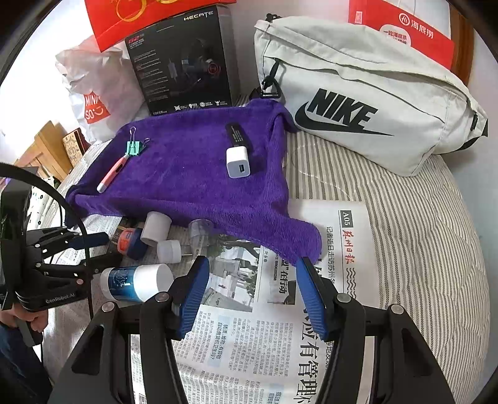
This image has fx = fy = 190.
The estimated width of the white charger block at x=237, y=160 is 0.025 m.
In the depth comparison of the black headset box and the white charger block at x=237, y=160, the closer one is the white charger block.
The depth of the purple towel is 0.243 m.
